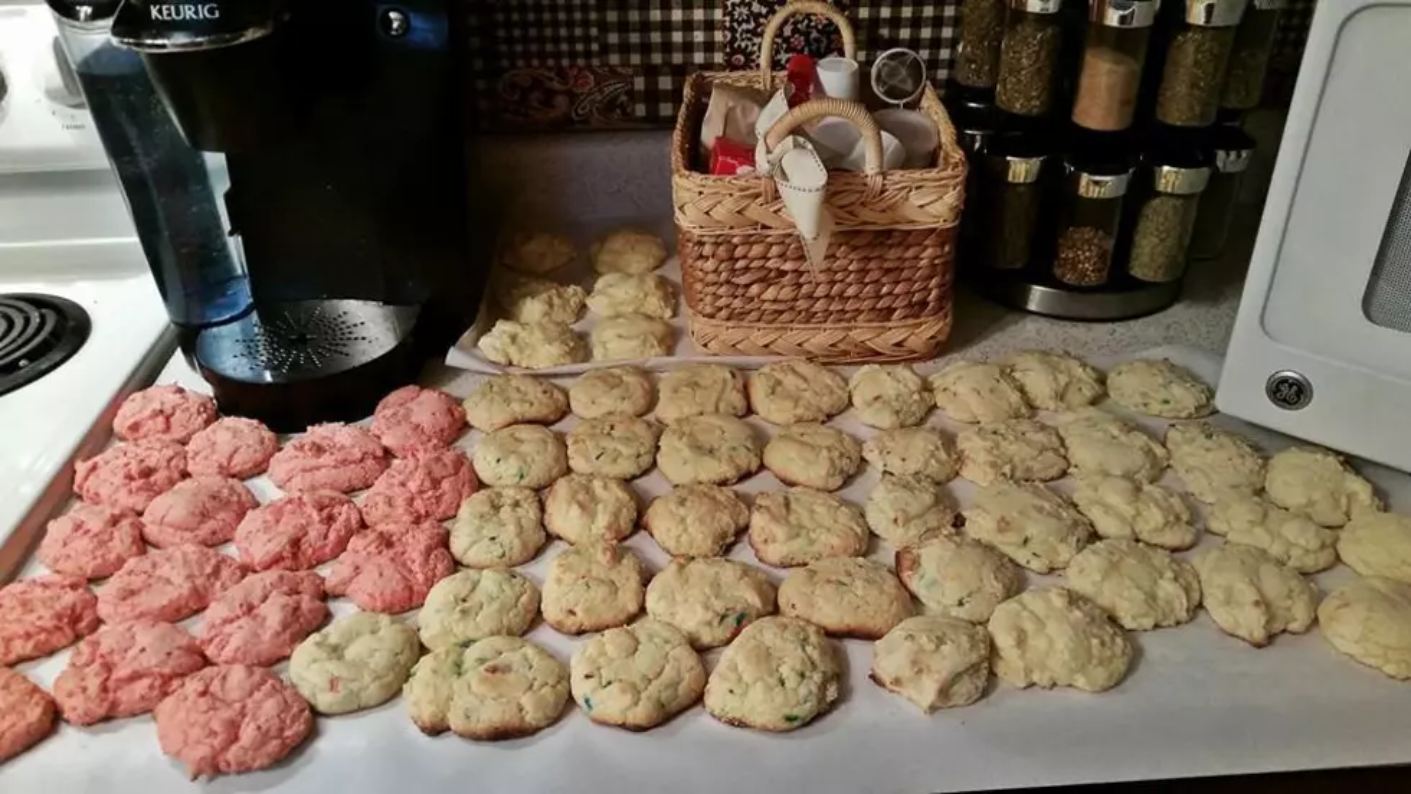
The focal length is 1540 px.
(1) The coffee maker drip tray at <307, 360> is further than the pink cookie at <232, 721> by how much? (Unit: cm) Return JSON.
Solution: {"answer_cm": 18.0}
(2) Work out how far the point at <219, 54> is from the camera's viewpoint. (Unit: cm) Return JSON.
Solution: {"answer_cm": 76.9}
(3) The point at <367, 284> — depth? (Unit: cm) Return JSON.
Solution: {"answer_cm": 98.6}
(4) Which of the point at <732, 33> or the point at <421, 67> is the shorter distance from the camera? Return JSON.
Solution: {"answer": "point at <421, 67>"}
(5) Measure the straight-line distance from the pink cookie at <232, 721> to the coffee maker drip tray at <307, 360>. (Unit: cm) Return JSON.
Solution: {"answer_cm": 25.7}
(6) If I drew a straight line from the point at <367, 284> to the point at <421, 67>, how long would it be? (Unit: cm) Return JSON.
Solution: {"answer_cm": 15.1}
